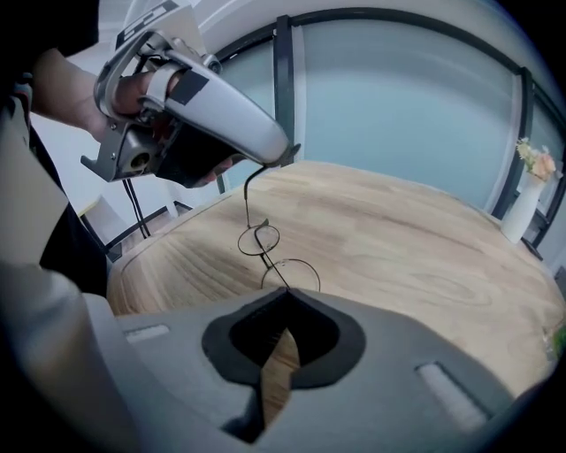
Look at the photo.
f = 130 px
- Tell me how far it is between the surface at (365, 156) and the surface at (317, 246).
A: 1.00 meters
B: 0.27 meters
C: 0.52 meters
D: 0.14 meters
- A: 1.00 meters
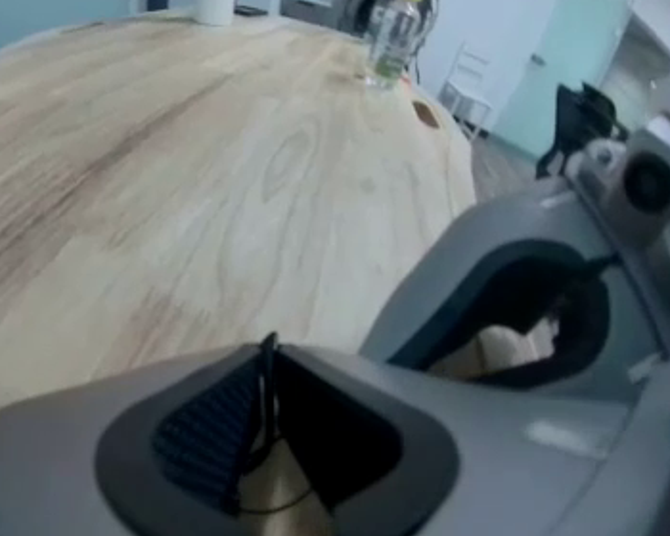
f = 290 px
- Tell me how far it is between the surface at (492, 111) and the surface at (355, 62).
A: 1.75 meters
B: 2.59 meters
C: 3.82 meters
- C: 3.82 meters
